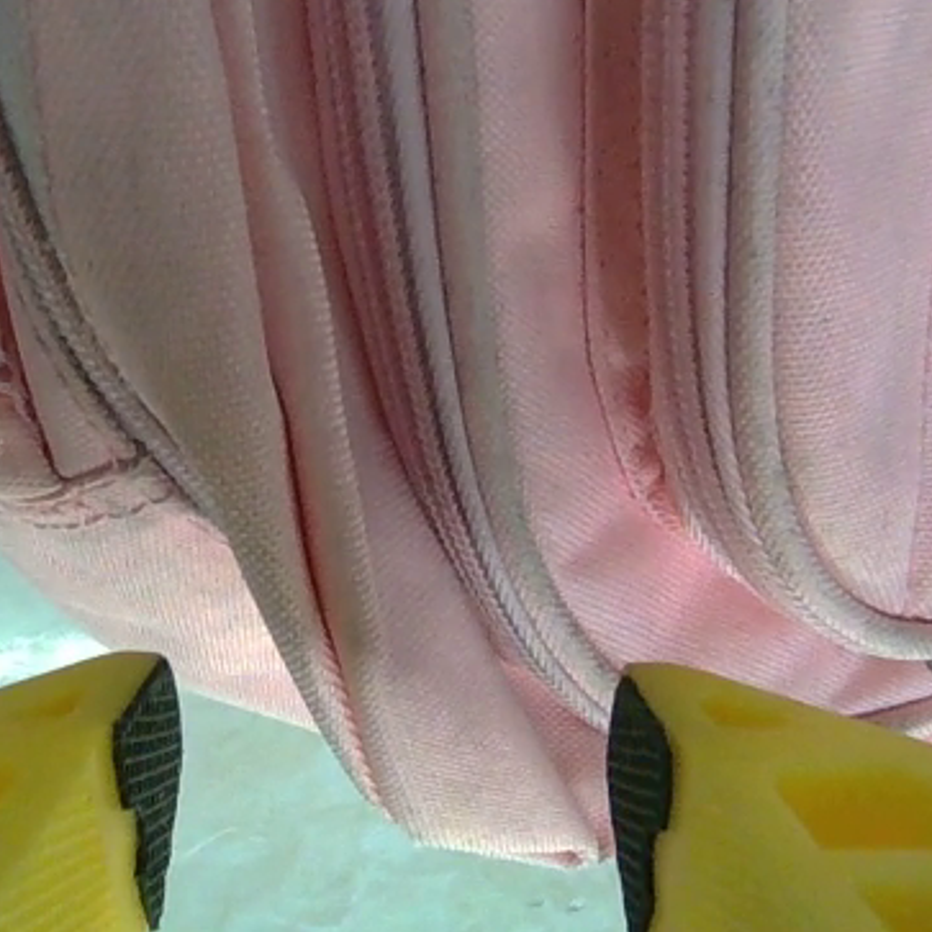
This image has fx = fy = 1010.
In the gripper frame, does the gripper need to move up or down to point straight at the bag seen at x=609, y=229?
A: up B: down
A
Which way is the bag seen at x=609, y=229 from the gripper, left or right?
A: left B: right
B
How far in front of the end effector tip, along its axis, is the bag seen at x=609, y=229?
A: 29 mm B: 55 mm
A
